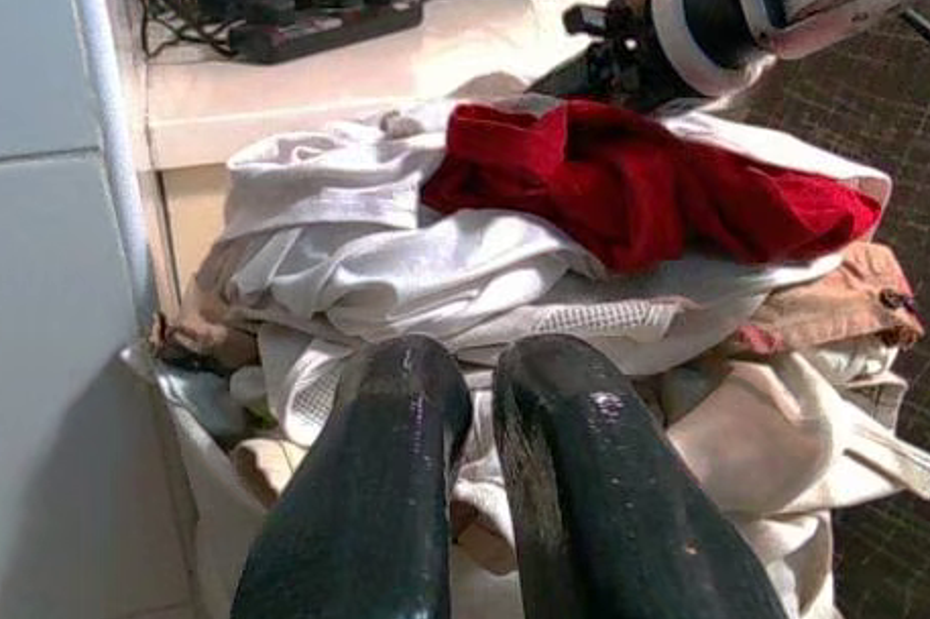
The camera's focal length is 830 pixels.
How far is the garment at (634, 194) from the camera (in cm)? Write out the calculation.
Physical span ~ 17.3 cm
Edges: (448, 133), (821, 256)
Apparent span = sqrt((821 - 448)**2 + (256 - 133)**2) = 393 px
Depth = focal length * physical span / apparent span = 830 * 17.3 / 393 = 36.5 cm
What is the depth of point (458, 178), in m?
0.369
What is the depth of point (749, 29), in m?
0.353
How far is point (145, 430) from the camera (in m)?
0.423
